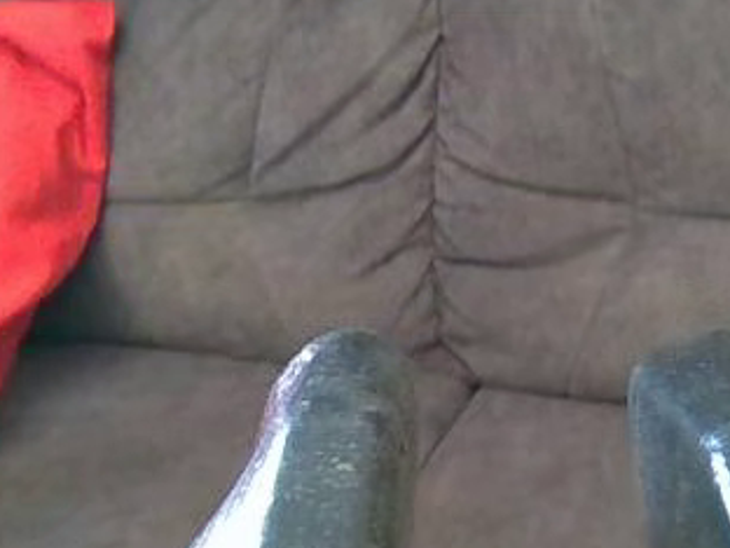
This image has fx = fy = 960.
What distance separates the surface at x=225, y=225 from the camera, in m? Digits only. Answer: 0.712
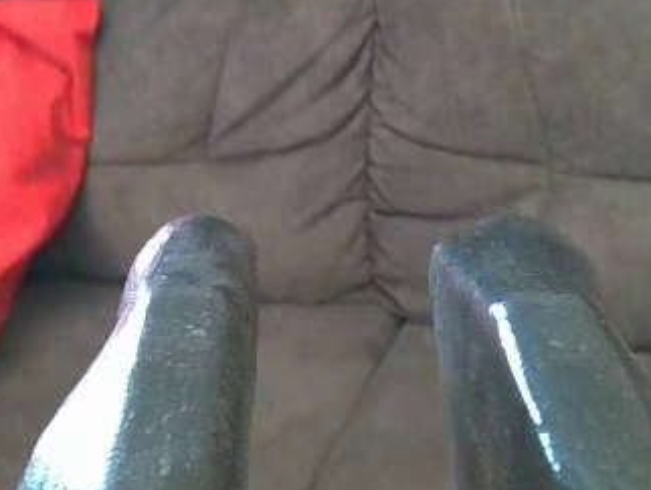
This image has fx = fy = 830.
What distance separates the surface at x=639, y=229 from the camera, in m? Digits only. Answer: 0.563
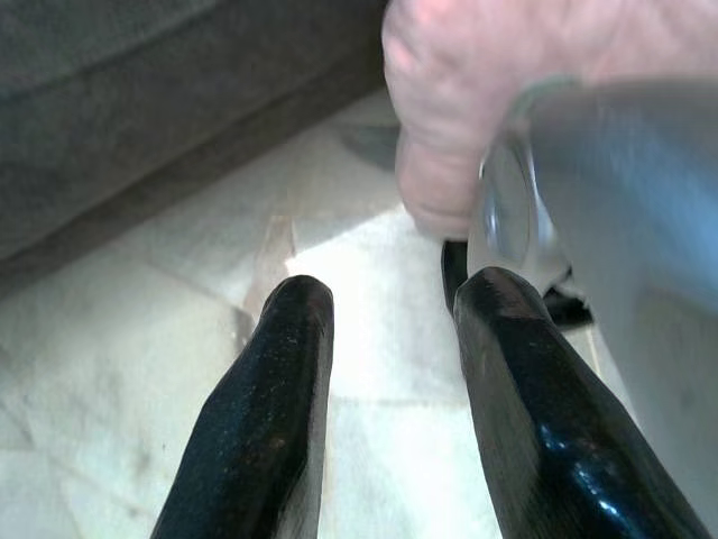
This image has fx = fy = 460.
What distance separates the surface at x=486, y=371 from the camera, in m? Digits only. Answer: 0.077
